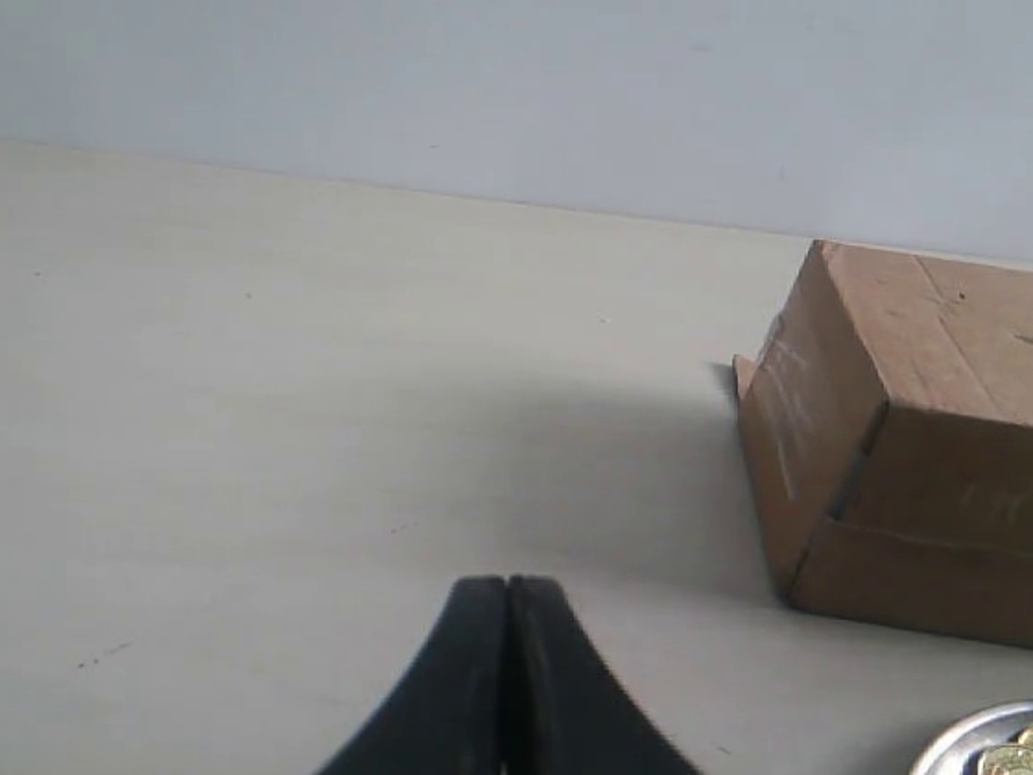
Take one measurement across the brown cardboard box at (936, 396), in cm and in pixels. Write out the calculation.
Actual size ~ 16.2 cm
Opposite edges: (902, 625), (957, 262)
Size in pixels = sqrt((957 - 902)**2 + (625 - 262)**2) = 367 px
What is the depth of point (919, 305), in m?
0.371
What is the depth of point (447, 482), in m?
0.407
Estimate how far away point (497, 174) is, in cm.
66.1
